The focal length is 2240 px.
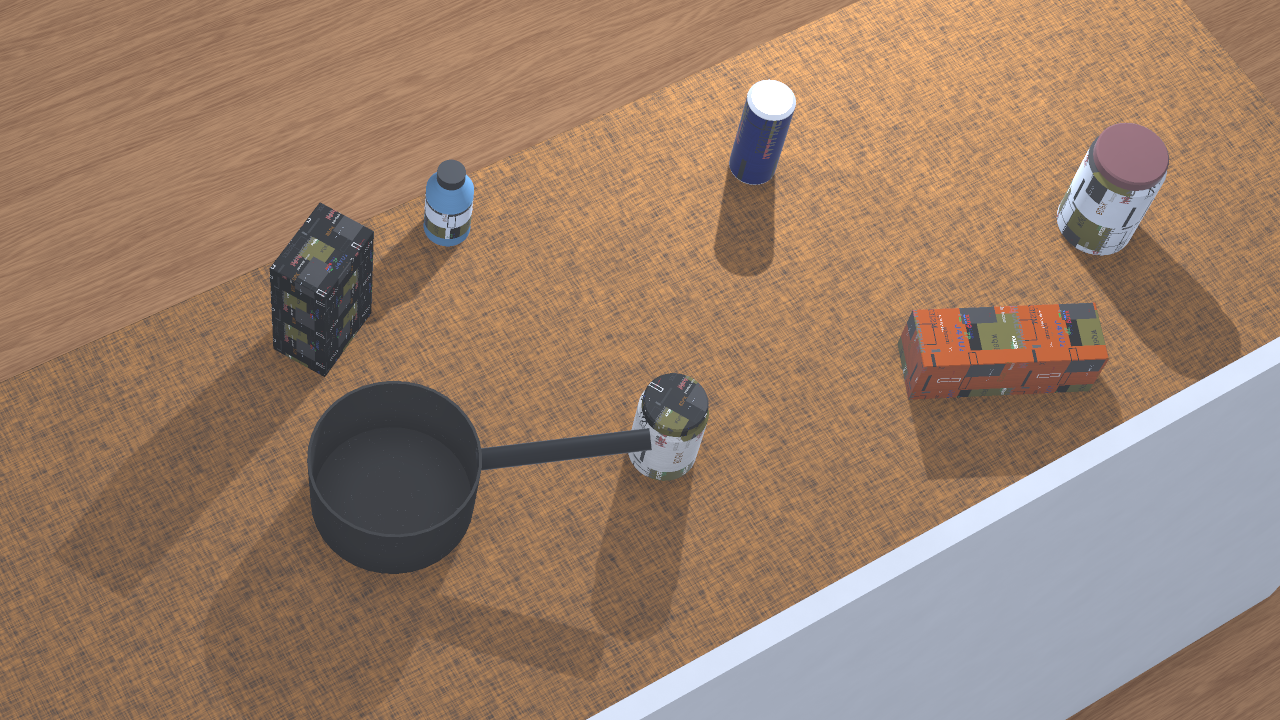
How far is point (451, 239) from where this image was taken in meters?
2.41

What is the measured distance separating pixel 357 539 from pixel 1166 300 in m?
0.95

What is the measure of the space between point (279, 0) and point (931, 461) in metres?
1.50

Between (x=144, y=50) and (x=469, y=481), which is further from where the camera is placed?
(x=144, y=50)

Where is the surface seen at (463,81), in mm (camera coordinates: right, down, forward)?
(-266, -420, 3378)

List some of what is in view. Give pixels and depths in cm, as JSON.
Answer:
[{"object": "bottle", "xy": [448, 204], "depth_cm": 235.0}]

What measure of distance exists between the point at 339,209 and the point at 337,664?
46.98 inches

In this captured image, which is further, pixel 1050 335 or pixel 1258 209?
pixel 1258 209

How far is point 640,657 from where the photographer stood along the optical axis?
7.273ft

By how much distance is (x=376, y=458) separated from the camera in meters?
2.28

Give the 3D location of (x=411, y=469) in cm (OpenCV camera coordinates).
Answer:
(-23.3, 11.2, 228.1)

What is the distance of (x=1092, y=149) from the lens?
95.40 inches

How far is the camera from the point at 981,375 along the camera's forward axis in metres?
2.36

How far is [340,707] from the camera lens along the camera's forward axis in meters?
2.15

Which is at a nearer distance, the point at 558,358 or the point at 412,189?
the point at 558,358

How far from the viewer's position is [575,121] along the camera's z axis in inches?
132.57

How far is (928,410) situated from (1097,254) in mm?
290

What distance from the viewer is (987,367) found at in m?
2.35
